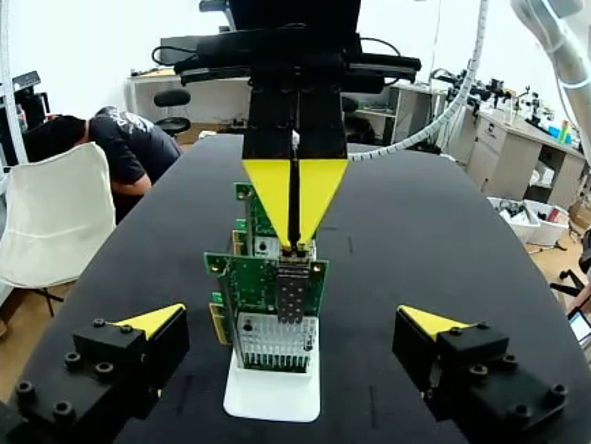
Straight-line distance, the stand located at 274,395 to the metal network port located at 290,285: 0.138 m.
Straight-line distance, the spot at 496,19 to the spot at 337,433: 3.517 m.
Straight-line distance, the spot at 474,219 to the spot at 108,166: 1.190 m.
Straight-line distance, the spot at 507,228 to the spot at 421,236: 0.218 m.
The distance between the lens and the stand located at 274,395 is 0.213 m.
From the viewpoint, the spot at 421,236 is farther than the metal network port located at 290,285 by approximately 0.277 m.
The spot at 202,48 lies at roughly 0.133 m from the camera.
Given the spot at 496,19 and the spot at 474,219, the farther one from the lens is the spot at 496,19.
